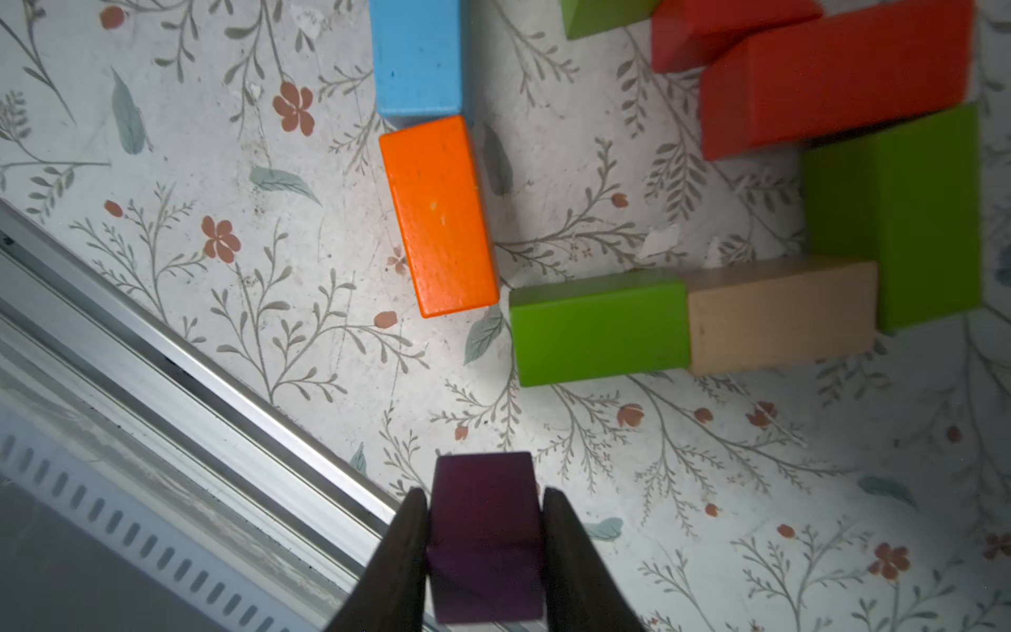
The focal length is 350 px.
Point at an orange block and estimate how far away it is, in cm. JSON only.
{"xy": [426, 152], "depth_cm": 11.5}
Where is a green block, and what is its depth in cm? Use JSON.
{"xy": [605, 325], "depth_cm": 12.5}
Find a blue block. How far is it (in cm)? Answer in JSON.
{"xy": [419, 29], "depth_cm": 10.9}
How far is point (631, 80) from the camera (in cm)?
13.3
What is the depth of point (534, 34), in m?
0.132
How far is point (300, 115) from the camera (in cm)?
14.3
